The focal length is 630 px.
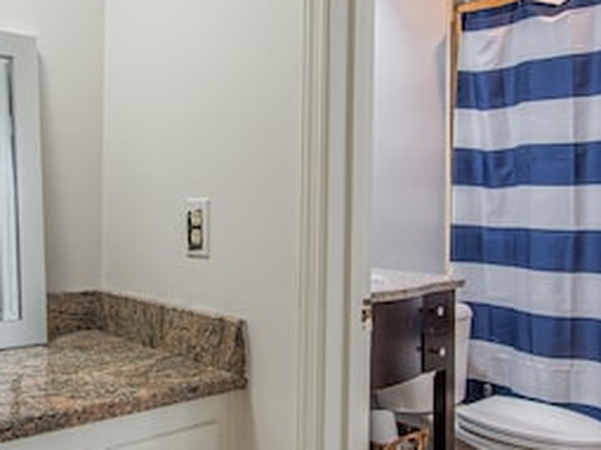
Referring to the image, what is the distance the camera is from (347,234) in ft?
3.95

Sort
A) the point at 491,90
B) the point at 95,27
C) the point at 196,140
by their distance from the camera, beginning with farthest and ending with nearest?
1. the point at 491,90
2. the point at 95,27
3. the point at 196,140

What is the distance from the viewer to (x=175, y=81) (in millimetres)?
1452

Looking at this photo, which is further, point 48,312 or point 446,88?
point 446,88

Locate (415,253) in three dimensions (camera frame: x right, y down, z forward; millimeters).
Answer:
(456, 112, 2684)

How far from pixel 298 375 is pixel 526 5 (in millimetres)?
2077

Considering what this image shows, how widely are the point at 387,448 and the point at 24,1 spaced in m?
1.52

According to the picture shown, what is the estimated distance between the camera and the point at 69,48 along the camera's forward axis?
1602 mm

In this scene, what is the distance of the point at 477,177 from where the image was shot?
9.10 ft

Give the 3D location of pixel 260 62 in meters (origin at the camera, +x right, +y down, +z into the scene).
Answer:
(-0.09, -0.33, 1.27)

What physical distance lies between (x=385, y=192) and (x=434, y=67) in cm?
63

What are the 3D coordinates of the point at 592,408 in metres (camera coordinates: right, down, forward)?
(1.09, 0.70, 2.59)

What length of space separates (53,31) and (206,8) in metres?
0.47

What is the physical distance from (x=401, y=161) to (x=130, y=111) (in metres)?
1.30

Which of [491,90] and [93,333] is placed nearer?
[93,333]

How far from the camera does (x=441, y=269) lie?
2.86 meters

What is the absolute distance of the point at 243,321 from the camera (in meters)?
1.30

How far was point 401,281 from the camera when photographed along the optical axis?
199cm

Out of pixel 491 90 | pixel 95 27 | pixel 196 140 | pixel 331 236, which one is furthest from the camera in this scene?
pixel 491 90

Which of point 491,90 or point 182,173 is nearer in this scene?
point 182,173

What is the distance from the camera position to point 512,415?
2.27m

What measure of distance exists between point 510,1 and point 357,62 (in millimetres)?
2034

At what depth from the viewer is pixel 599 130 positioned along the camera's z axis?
2546mm
